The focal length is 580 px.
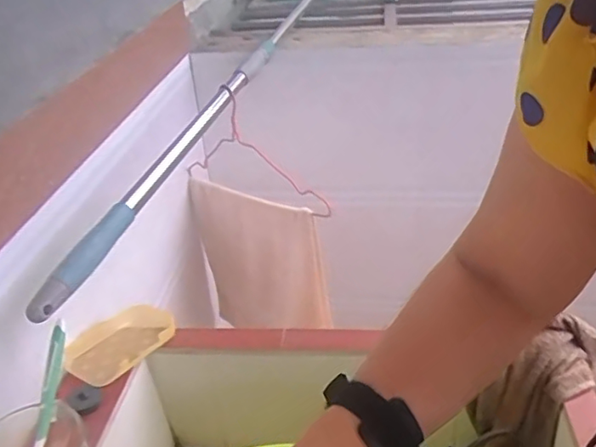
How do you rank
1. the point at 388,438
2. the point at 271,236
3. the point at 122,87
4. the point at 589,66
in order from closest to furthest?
the point at 589,66 → the point at 388,438 → the point at 122,87 → the point at 271,236

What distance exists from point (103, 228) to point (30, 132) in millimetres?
143

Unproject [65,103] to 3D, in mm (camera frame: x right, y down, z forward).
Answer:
(-288, -148, 709)

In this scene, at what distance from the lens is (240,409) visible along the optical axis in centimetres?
68.2

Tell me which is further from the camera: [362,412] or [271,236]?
[271,236]

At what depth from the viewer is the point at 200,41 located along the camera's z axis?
47.36 inches

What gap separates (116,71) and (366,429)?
66.7 cm

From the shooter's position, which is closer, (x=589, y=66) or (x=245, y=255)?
(x=589, y=66)

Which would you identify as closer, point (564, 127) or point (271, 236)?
point (564, 127)

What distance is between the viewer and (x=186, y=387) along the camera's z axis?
0.693m

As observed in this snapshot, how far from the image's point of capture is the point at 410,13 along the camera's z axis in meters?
1.313

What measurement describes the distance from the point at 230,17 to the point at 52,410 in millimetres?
1109

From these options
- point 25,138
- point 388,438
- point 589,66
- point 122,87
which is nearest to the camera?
point 589,66

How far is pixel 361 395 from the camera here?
1.245 ft

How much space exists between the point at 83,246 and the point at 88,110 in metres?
0.281

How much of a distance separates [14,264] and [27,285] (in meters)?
0.034

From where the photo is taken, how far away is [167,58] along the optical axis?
3.414 ft

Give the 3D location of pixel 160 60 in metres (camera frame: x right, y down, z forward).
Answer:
(-0.243, -0.286, 1.012)

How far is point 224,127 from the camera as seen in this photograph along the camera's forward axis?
3.083 feet

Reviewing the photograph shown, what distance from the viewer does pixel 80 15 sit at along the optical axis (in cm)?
76.3

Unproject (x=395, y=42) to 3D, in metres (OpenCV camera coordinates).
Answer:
(0.188, -0.347, 1.107)

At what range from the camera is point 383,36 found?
3.652ft

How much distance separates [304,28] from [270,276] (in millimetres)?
545
